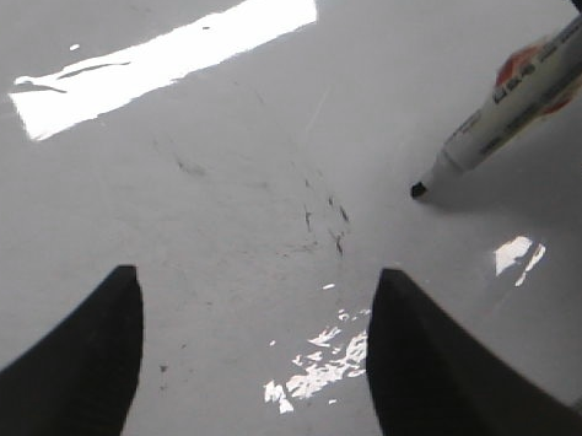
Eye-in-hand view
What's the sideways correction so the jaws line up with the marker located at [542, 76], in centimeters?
9.9 centimeters right or so.
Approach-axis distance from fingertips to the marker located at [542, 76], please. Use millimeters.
104 millimeters along the approach axis.
